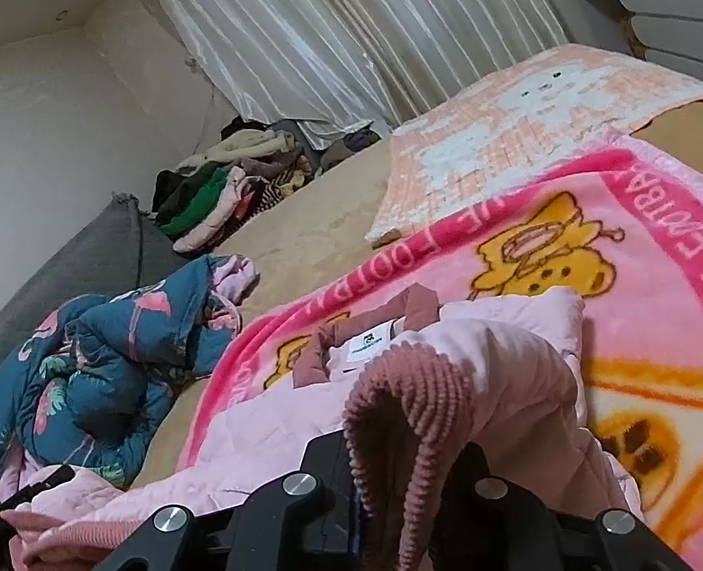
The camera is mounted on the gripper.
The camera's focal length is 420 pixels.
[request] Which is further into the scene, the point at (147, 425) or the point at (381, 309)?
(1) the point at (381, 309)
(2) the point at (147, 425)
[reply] 2
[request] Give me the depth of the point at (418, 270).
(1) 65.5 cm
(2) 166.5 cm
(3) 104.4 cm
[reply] 1
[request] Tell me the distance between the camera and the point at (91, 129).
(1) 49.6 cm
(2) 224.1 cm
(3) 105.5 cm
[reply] 2
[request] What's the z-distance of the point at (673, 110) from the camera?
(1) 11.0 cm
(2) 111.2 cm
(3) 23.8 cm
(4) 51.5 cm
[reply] 4
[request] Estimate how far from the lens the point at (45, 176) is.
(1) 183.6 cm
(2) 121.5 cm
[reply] 1
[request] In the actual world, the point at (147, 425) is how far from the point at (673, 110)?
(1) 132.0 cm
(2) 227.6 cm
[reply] 1
